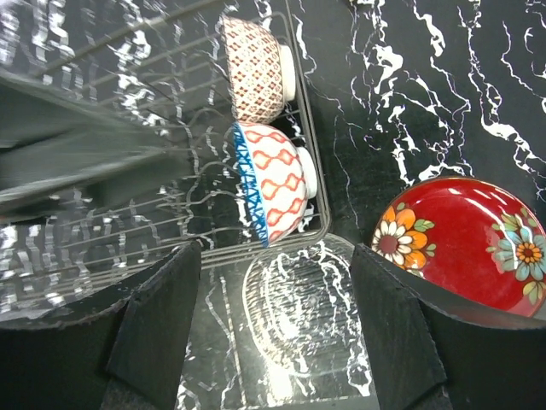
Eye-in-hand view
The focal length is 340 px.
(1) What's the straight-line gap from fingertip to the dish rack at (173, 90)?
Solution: 38.8 centimeters.
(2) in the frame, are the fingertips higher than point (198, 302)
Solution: Yes.
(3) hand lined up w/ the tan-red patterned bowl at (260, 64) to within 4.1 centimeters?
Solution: Yes.
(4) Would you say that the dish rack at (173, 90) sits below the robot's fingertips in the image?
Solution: No.
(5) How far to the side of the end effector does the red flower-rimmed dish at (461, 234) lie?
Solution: Right: 18.7 centimeters.
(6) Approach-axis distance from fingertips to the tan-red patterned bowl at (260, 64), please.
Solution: 20.4 centimeters.
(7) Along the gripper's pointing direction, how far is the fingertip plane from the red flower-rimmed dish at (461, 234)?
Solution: 11.1 centimeters.
